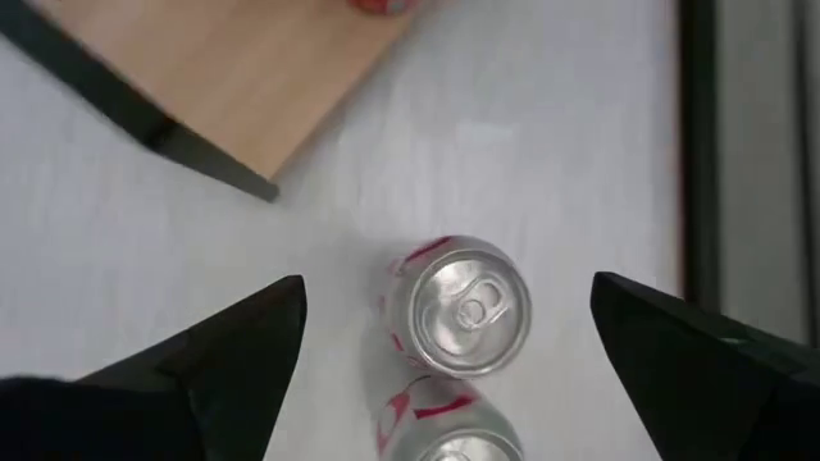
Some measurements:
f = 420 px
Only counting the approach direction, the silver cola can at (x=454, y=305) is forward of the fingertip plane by 60 mm.
